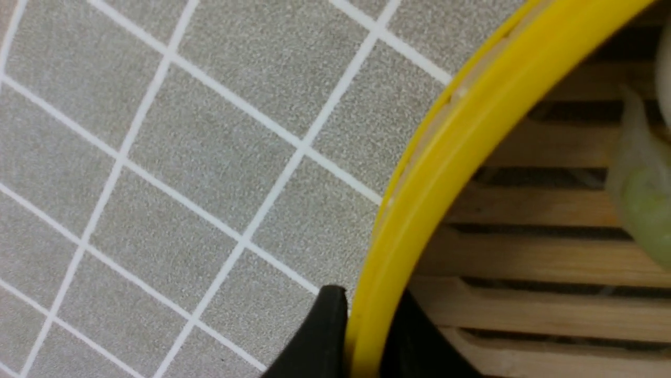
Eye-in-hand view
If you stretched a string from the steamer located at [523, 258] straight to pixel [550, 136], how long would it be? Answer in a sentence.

Between the steamer located at [523, 258] and pixel [550, 136], the distance is 3.0cm.

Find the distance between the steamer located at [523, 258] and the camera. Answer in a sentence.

The z-distance from the camera to the steamer located at [523, 258] is 11.7cm.

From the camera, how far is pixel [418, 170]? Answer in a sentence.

In this image, the depth of pixel [418, 170] is roughly 7.1cm.

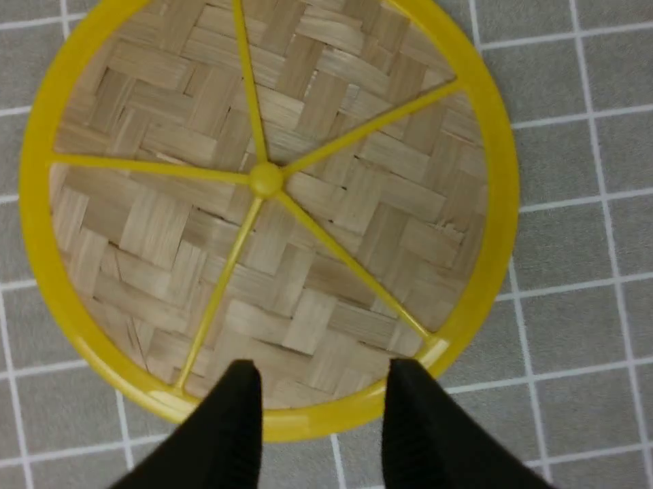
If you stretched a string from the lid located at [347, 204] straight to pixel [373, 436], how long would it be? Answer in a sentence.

Between the lid located at [347, 204] and pixel [373, 436], the distance is 10.8cm.

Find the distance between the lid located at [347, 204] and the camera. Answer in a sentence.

The z-distance from the camera to the lid located at [347, 204] is 24.9cm.

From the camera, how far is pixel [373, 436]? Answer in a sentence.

In this image, the depth of pixel [373, 436] is roughly 27.8cm.

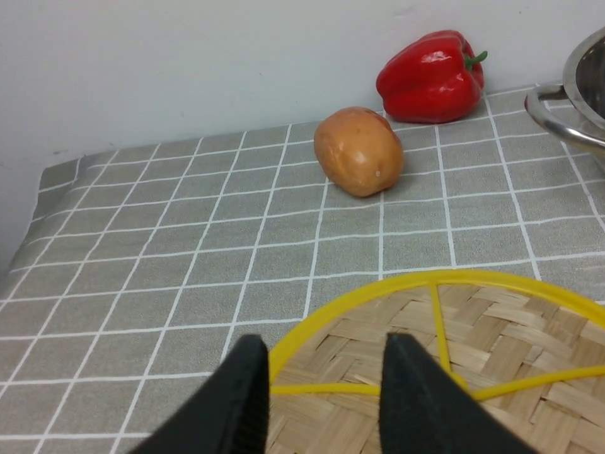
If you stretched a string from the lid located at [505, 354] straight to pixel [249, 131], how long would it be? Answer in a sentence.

Between the lid located at [505, 354] and pixel [249, 131], the distance is 40.2cm.

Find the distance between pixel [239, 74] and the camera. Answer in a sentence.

The z-distance from the camera to pixel [239, 74] is 56.9cm.

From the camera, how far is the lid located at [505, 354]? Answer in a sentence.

In this image, the depth of the lid located at [505, 354] is roughly 26.0cm.

